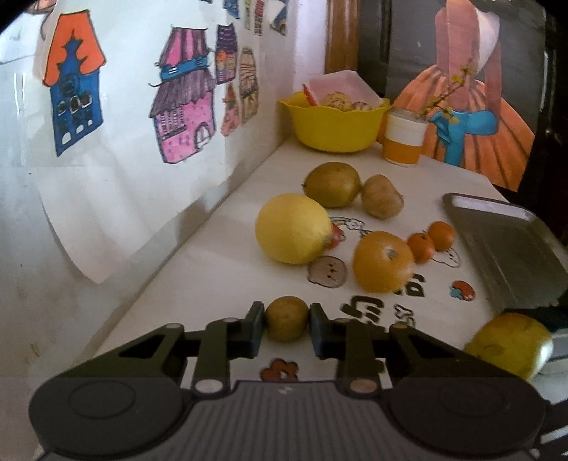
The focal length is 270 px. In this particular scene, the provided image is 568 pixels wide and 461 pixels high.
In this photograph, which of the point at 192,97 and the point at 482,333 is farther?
the point at 192,97

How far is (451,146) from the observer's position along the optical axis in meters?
0.706

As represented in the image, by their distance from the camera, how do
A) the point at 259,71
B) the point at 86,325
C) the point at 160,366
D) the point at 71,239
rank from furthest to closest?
the point at 259,71 → the point at 86,325 → the point at 71,239 → the point at 160,366

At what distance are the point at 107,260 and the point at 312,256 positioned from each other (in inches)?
5.74

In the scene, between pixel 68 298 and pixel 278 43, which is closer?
pixel 68 298

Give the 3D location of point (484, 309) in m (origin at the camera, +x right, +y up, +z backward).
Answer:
(0.175, -0.056, -0.178)

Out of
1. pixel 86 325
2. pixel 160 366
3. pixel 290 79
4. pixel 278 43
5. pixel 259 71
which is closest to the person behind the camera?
pixel 160 366

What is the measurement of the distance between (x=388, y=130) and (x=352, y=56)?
216 mm

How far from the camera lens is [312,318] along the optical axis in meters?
0.131

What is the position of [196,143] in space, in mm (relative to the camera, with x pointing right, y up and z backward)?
(-78, 90, -208)

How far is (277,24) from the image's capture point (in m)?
0.343

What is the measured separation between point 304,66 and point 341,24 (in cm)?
14.3

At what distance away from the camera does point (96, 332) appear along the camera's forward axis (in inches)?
5.44

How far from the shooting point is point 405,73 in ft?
2.027

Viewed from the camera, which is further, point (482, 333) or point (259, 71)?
point (259, 71)

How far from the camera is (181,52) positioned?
0.147 m

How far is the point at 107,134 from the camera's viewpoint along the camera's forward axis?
0.393 ft

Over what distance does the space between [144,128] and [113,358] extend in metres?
0.149

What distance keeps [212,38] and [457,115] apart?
81.5 cm

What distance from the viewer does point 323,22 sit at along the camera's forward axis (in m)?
0.438

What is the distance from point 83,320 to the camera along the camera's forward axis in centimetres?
12.7

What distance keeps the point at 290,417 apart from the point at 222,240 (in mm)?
208

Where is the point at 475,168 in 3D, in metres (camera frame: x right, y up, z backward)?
(0.666, 0.274, -0.717)
